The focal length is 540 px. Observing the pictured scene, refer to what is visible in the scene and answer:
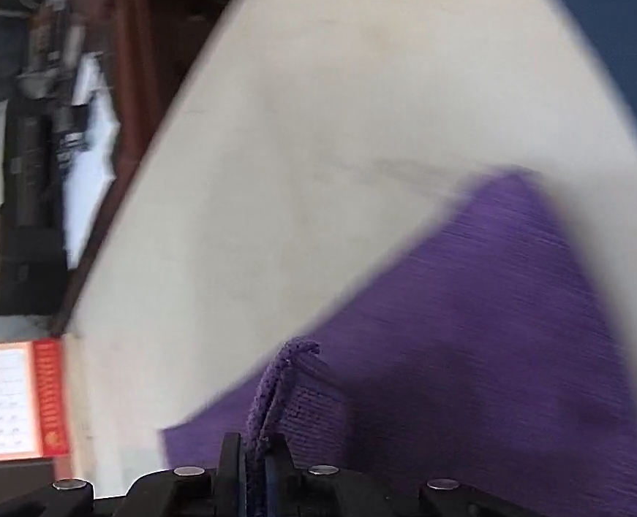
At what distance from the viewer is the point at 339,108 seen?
0.808 feet

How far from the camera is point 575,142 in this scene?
5.89 inches

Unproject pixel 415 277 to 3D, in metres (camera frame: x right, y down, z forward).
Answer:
(0.035, 0.007, 0.194)

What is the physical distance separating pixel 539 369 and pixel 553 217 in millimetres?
44

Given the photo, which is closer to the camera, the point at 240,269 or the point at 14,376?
the point at 240,269

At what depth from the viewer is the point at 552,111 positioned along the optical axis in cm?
15.6

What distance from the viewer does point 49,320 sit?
1.06 metres

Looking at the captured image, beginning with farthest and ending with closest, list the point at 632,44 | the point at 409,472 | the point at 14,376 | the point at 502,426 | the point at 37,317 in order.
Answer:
the point at 37,317, the point at 14,376, the point at 409,472, the point at 502,426, the point at 632,44

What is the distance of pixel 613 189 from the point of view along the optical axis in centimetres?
13.9

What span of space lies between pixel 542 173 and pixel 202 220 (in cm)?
25.6

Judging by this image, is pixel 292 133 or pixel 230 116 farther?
pixel 230 116

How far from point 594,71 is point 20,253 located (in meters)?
0.87

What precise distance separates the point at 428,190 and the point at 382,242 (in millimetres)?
33

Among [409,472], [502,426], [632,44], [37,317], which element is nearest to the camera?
[632,44]

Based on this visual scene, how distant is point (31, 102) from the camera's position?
949 mm

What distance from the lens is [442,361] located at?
0.595ft

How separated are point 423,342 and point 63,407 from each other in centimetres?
63.4

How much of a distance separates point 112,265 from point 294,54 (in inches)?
15.01

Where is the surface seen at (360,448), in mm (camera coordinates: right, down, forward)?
(18, 77, 213)

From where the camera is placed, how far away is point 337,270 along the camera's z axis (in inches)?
9.65

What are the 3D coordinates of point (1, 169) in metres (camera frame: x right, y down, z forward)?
(-0.549, -0.171, 0.842)

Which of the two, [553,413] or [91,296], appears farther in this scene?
[91,296]

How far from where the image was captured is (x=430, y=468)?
18.4cm
